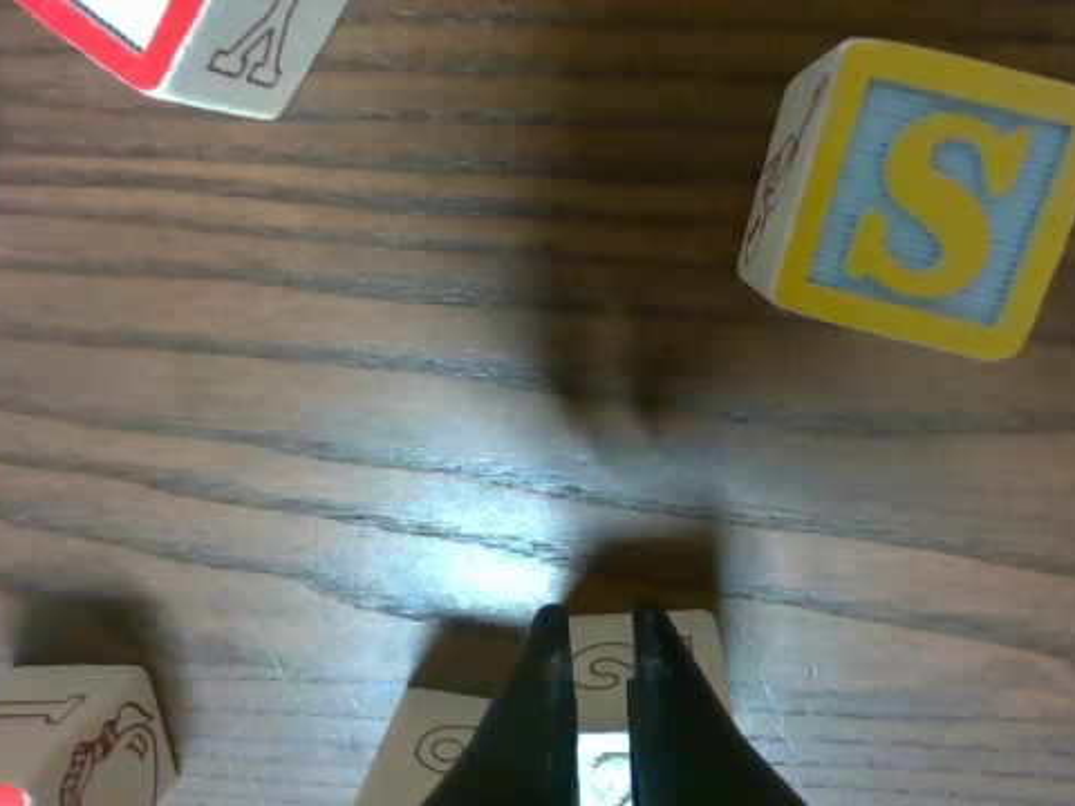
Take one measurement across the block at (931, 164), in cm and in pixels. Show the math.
Actual span ≈ 3.0 cm
Edge pixels: (889, 336), (959, 56)
Span in pixels = √((959 − 889)² + (336 − 56)²) = 289 px
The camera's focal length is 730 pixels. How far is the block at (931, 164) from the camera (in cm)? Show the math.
Distance from the camera = focal length × actual span ÷ span in pixels = 730 × 3.0 ÷ 289 = 7.6 cm
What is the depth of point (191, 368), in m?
0.123
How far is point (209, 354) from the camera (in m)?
0.122
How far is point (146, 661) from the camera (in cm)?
14.1
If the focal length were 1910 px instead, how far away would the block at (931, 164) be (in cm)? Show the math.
Distance from the camera = focal length × actual span ÷ span in pixels = 1910 × 3.0 ÷ 289 = 19.8 cm
